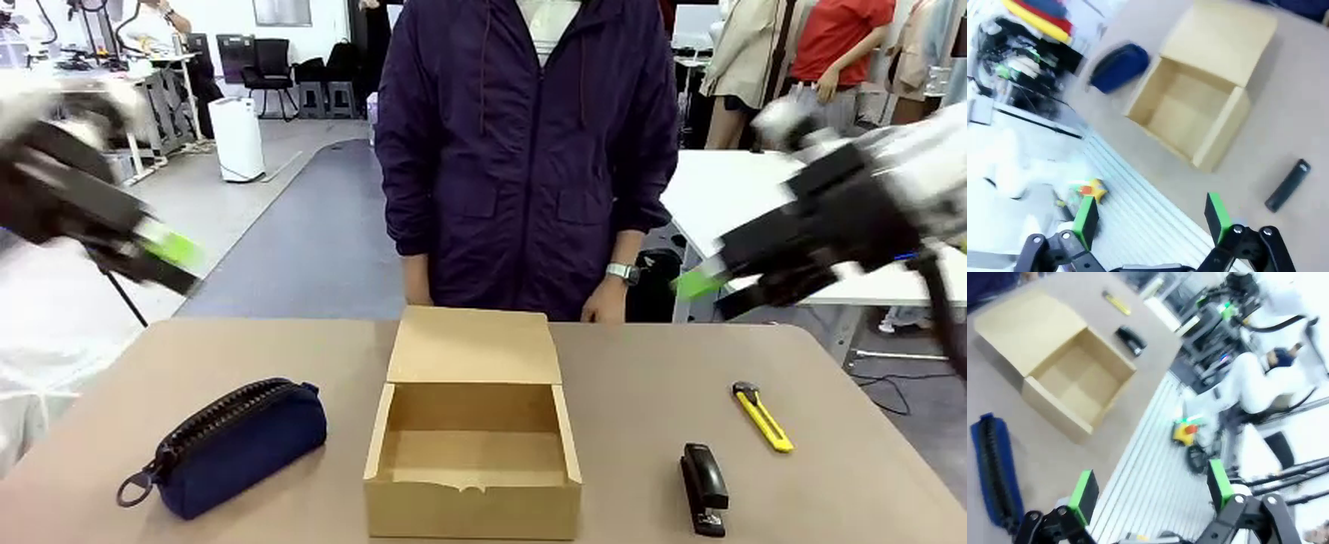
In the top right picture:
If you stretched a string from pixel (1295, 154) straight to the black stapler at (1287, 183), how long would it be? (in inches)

around 3.1 in

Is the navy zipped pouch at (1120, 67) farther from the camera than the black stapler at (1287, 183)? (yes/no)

yes

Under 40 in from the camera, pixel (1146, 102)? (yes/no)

yes

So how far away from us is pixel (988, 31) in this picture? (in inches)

around 44.7 in

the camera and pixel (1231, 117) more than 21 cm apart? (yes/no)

yes

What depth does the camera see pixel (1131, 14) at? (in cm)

around 74.1 cm

